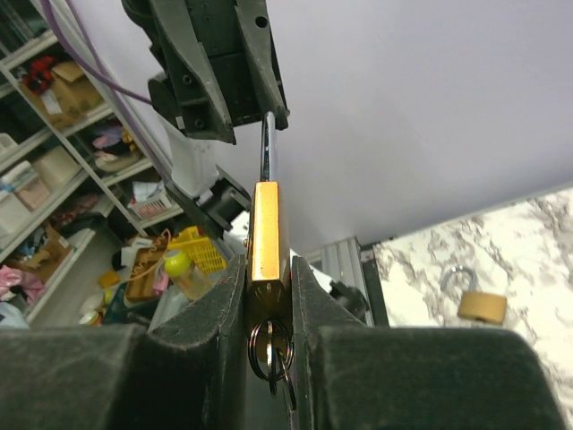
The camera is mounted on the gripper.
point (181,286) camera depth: 3 feet.
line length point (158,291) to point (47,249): 2 feet.
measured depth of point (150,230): 8 feet.
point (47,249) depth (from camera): 6 feet.
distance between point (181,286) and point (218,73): 2 feet.
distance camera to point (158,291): 7 feet.
